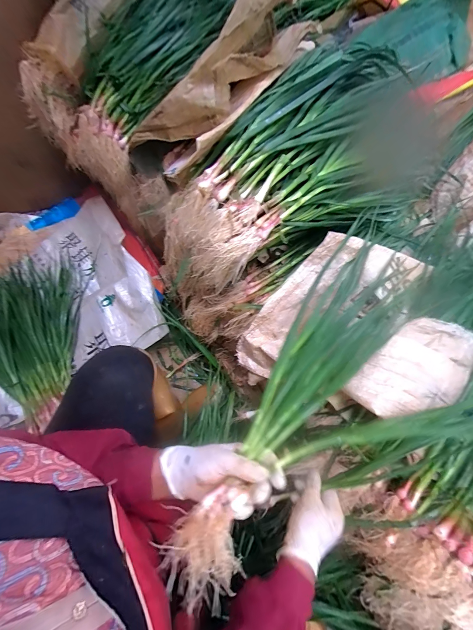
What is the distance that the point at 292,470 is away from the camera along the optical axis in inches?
18.87

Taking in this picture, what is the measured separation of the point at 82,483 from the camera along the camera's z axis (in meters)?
0.27

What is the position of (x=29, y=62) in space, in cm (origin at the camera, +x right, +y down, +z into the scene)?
(-47.2, -57.8, 61.2)

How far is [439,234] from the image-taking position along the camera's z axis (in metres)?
0.67

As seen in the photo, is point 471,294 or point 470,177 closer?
point 471,294

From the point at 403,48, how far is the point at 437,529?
1268mm

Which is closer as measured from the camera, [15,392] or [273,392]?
[273,392]

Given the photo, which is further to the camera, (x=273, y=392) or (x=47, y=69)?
(x=47, y=69)

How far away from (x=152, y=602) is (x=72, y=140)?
936 millimetres

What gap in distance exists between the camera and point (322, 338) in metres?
0.44

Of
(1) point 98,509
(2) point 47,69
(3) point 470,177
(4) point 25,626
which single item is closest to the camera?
(4) point 25,626

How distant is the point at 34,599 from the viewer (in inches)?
7.10

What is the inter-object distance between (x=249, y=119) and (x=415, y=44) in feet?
2.72

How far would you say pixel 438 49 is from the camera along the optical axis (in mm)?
886

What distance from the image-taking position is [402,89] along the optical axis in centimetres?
53.9

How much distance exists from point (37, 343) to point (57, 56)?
2.370ft

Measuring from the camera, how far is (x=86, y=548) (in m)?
0.22

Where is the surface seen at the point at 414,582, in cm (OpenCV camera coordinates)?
(25.7, 38.8, 39.4)

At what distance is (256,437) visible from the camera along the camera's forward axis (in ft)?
1.15

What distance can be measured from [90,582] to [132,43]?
2.861 feet

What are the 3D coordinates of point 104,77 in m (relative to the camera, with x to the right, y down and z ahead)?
(-0.295, -0.531, 0.599)

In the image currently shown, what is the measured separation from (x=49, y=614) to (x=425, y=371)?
0.53 meters

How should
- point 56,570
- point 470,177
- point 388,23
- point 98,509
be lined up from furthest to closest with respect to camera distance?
point 388,23 > point 470,177 > point 98,509 > point 56,570
